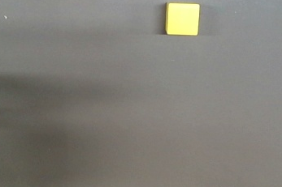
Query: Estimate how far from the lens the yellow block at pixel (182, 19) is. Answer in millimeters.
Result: Roughly 522 millimeters.
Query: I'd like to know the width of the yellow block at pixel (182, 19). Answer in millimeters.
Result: 57 millimeters
